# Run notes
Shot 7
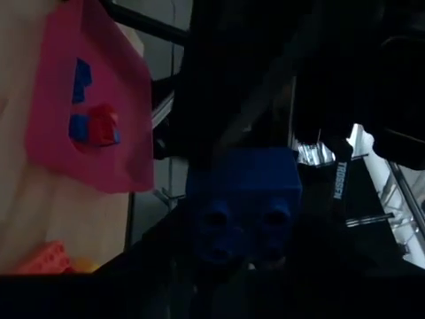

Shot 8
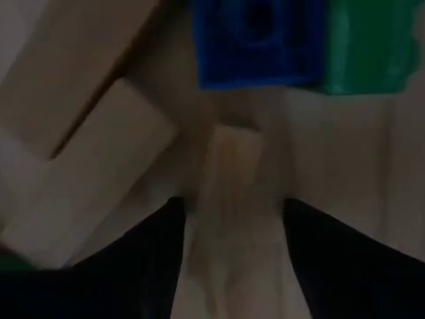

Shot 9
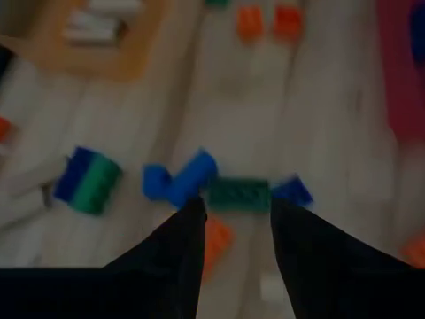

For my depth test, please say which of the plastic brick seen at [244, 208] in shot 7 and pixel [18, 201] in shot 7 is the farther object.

Pixel [18, 201] in shot 7

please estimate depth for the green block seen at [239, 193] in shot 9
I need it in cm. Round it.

30 cm

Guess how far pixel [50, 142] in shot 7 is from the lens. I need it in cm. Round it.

31 cm

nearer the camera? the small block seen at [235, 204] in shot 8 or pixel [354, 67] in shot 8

Pixel [354, 67] in shot 8

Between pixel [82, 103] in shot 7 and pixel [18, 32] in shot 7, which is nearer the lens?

Pixel [18, 32] in shot 7

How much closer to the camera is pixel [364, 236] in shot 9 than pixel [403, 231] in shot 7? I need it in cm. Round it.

260 cm

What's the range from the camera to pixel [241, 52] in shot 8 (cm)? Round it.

7 cm

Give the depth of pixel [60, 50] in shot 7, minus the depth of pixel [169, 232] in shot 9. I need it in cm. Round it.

28 cm

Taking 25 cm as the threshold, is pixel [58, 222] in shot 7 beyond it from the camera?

Yes

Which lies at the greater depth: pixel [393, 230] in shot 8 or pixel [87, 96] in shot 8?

Pixel [393, 230] in shot 8

